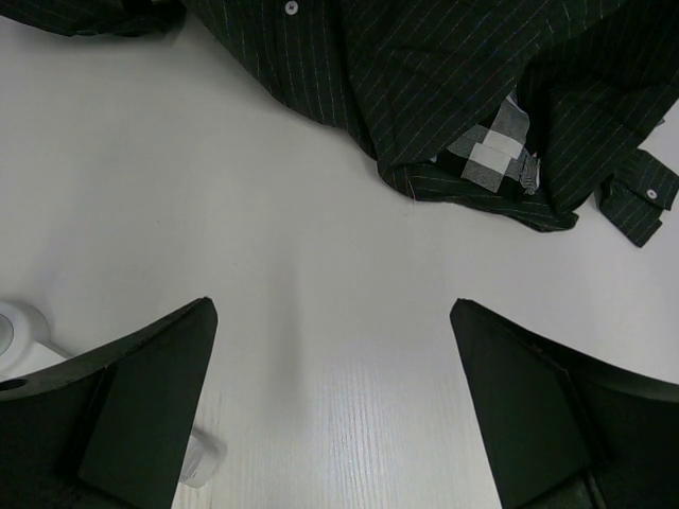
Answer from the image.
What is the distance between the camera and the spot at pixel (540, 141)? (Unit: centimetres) 41.1 cm
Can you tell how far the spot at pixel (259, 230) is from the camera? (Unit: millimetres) 375 mm
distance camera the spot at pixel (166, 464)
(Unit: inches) 4.2 in
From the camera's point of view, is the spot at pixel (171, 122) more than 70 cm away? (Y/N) N
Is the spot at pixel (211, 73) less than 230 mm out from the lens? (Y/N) N
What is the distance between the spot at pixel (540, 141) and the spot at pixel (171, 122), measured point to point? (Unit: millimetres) 363 mm
